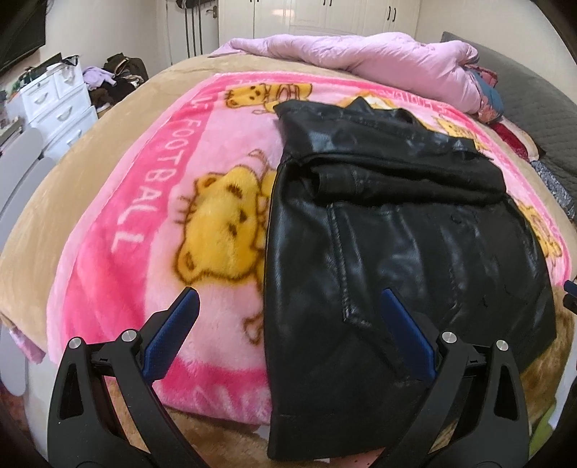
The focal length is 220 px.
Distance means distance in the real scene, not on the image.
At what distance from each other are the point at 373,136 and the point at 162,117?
0.425m

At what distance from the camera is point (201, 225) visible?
0.193 meters

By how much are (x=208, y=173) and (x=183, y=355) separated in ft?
0.694

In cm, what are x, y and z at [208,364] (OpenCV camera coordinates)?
(-5.9, 9.9, 13.4)

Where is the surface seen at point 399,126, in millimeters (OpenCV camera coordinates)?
(191, -178, 321)

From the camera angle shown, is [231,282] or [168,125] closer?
[231,282]

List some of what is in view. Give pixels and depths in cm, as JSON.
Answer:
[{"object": "pink blanket", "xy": [151, 215], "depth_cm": 21.1}]

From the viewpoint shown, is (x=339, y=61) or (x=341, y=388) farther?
(x=339, y=61)

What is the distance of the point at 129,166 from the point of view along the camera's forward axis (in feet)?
0.901

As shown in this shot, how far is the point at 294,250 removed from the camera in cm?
18.5

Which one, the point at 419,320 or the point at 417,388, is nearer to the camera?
the point at 419,320

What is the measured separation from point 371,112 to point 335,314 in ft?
1.309

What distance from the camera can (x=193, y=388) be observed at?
4.90 inches

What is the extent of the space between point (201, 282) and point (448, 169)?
0.346 meters

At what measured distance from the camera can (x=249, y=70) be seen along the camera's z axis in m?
0.726

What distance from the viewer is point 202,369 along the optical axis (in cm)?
13.1

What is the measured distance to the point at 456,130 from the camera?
1.636 ft

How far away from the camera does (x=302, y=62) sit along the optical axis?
0.941 meters
